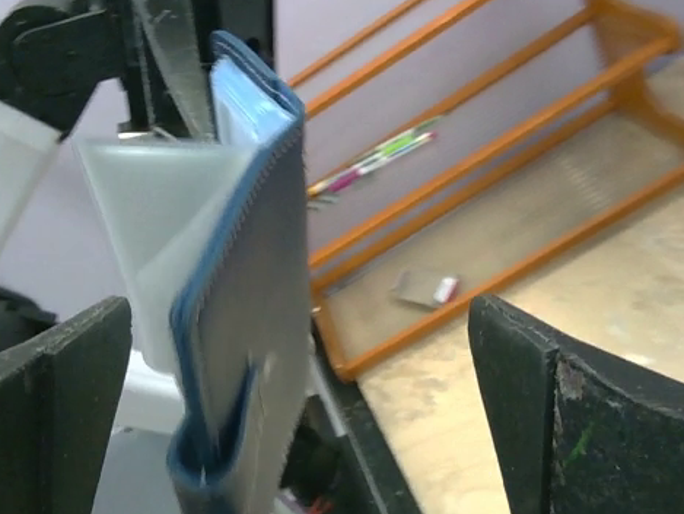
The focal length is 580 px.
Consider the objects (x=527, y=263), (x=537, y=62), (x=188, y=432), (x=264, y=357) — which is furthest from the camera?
(x=537, y=62)

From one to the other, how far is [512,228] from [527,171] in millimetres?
101

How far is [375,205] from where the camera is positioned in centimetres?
71.8

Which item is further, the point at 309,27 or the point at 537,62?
the point at 537,62

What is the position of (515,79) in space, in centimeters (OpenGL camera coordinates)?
(21.6, 22.2, -72.6)

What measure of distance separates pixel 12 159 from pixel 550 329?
31.3 centimetres

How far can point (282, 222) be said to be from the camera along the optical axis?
0.483 feet

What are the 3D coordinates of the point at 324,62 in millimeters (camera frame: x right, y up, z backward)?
(-20, 218, -636)

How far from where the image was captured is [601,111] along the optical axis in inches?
30.81

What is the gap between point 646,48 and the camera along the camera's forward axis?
59.8 cm

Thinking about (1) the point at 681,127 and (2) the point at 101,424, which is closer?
(2) the point at 101,424

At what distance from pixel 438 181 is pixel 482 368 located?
1.609 ft

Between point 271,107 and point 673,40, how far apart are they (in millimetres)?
582

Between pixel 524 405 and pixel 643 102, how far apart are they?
2.342 feet

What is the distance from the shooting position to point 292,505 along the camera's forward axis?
604 mm

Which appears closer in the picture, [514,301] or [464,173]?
[464,173]

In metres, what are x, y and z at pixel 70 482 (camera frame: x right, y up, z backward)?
(-0.053, -0.044, -0.109)

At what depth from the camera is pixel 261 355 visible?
14.3 centimetres

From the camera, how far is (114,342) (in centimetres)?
13.4

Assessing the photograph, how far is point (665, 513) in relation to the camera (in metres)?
0.073

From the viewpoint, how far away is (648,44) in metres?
0.601

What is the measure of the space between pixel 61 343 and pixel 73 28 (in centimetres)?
23.7

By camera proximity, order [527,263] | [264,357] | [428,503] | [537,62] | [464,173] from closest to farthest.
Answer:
1. [264,357]
2. [428,503]
3. [464,173]
4. [527,263]
5. [537,62]
